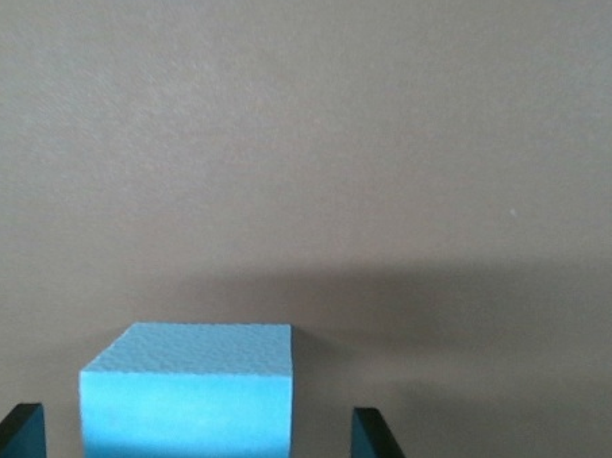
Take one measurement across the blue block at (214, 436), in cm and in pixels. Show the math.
Actual size ≈ 5.7 cm
Endpoints: (83, 436), (291, 436)
Size in the image = 291 - 83 = 208 px
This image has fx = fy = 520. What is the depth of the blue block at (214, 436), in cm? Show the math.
Depth = focal length × actual size / size in the image = 520 × 5.7 / 208 = 14.2 cm
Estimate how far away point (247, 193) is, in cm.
19.3
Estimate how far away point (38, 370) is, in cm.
20.3
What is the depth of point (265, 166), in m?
0.192
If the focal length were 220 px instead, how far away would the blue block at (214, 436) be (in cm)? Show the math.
Depth = focal length × actual size / size in the image = 220 × 5.7 / 208 = 6.0 cm
